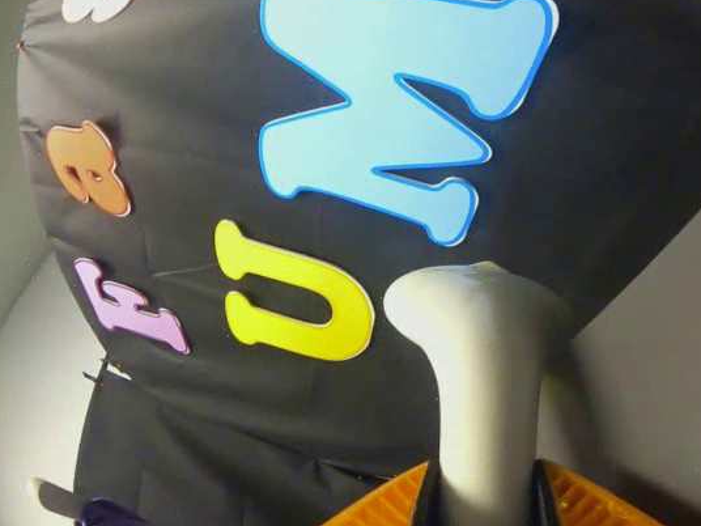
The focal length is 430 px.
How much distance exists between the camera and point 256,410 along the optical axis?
1.00 metres

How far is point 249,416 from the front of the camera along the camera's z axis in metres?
1.03

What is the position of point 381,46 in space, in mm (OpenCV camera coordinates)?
(14, -248, 383)

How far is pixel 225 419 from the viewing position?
1.10m

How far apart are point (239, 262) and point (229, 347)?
0.30 m

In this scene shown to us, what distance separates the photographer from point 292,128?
1.635ft

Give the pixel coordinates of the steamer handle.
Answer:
(484, 410)

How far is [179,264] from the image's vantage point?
2.599ft

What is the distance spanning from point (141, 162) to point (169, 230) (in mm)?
153

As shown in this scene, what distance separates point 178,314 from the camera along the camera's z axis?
90.7cm

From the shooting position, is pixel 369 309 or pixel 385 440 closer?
pixel 369 309

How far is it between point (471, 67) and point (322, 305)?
491 mm

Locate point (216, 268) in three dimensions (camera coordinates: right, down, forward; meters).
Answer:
(-0.248, 0.010, 0.759)

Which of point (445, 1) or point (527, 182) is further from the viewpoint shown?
point (527, 182)

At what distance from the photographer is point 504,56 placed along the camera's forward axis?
1.131 ft

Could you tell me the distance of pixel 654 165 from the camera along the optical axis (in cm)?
35.7

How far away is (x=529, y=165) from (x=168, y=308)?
0.81 m

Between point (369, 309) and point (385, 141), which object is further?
point (369, 309)
